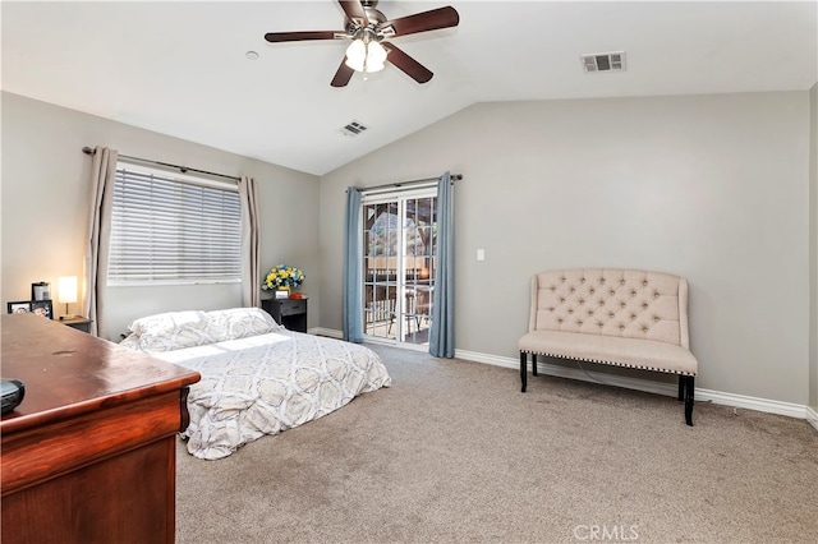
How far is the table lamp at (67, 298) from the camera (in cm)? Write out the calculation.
Edges: (67, 275), (67, 318)
Physical size ≈ 35.5 cm
Apparent size = 318 - 275 = 43 px
Focal length ≈ 370 px
Depth = focal length * physical size / apparent size = 370 * 35.5 / 43 = 305.5 cm
